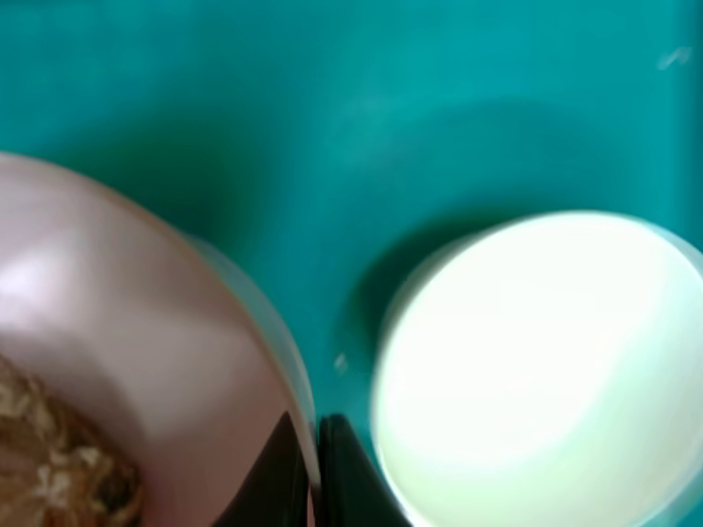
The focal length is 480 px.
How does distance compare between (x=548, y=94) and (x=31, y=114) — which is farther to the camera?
(x=548, y=94)

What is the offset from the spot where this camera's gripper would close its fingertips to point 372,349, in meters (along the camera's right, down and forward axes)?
(0.017, 0.002, 0.106)

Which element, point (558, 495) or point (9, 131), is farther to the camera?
point (558, 495)

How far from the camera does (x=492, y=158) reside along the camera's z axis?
191 millimetres

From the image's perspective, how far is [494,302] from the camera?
18.8cm

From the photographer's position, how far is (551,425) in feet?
0.643

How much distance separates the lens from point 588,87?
19.1 centimetres

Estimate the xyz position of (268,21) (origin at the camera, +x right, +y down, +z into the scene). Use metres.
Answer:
(-0.030, -0.087, 0.168)

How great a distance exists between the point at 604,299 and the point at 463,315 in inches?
2.34

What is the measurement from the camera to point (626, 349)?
7.91 inches

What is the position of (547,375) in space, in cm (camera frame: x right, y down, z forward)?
(7.8, 4.5, 19.7)

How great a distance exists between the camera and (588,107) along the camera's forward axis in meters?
0.193

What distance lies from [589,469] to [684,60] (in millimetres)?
159

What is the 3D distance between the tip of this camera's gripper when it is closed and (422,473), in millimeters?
104

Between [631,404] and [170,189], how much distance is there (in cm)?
19.9

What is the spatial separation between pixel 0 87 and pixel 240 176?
0.296ft

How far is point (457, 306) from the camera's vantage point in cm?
18.3

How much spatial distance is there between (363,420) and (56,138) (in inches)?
6.52

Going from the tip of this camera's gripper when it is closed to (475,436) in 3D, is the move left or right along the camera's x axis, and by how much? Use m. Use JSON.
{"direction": "right", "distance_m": 0.057}

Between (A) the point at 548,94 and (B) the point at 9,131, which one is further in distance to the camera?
(A) the point at 548,94

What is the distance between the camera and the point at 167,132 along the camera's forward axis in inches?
6.71

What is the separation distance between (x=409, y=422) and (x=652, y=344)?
0.341 feet

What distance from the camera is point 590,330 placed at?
0.651 ft

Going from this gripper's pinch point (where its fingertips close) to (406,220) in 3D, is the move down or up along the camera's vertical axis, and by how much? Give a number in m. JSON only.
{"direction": "up", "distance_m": 0.051}

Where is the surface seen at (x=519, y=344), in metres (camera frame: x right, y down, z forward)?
(0.066, 0.032, 0.194)
